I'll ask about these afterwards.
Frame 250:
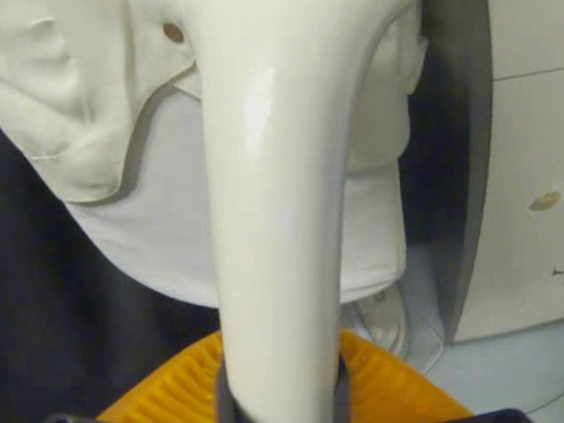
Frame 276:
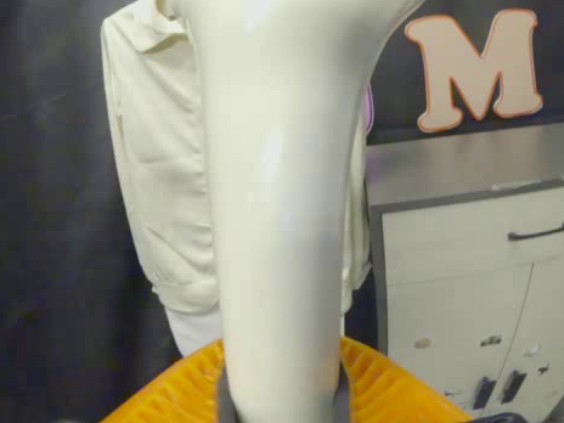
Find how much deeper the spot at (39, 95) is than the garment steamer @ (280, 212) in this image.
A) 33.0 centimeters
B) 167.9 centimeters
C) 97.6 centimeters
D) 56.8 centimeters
D
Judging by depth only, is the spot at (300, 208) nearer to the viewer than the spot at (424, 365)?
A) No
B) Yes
B
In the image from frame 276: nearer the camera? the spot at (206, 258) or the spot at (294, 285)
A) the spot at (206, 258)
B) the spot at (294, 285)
B
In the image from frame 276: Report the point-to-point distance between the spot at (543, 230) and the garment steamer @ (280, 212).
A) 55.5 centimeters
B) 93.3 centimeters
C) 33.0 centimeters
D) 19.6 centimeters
A
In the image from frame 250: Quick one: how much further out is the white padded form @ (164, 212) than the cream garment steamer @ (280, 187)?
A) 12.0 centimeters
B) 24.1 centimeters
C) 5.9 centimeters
B
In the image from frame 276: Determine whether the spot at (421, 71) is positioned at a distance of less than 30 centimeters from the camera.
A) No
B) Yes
A
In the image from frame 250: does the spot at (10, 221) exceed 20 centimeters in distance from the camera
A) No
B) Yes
B
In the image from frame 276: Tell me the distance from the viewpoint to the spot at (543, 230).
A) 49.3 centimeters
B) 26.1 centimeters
A
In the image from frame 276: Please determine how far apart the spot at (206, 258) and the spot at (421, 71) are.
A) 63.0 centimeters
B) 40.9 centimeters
A
